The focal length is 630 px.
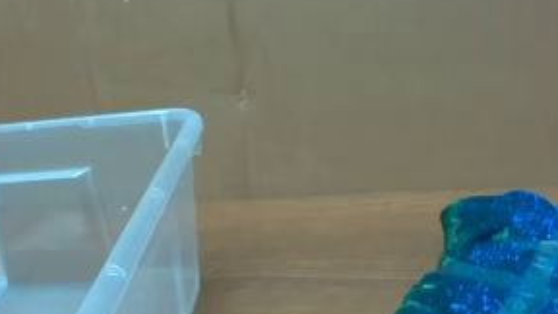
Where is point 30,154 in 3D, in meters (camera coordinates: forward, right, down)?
(0.481, -0.196, -0.003)

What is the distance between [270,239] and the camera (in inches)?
22.07

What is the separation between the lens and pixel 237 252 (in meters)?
0.54

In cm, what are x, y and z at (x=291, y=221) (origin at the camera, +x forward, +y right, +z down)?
(59.2, 1.0, 6.2)

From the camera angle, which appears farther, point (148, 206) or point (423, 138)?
point (423, 138)

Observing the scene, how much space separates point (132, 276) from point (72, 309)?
8.90 inches

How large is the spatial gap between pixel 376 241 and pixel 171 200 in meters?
0.23

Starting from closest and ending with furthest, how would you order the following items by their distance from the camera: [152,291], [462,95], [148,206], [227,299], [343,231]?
[148,206] < [152,291] < [227,299] < [343,231] < [462,95]

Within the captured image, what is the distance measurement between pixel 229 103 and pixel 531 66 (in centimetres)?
27.5

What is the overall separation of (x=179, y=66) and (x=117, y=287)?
1.292ft

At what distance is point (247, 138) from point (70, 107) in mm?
184

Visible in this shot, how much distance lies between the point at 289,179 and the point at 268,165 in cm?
2.6

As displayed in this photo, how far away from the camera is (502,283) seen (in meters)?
0.37

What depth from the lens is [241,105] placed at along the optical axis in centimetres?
62.3

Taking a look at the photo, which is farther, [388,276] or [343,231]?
[343,231]

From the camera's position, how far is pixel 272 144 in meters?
0.63

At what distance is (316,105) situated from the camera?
617 millimetres

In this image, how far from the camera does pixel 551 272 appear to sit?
0.37m

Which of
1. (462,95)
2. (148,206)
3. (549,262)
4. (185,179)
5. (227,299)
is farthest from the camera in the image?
(462,95)

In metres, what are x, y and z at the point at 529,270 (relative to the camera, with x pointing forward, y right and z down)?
(0.377, 0.146, 0.067)

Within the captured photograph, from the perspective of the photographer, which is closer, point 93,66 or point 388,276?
point 388,276

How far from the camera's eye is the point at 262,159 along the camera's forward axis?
639 millimetres

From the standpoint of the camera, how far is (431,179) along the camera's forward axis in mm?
631
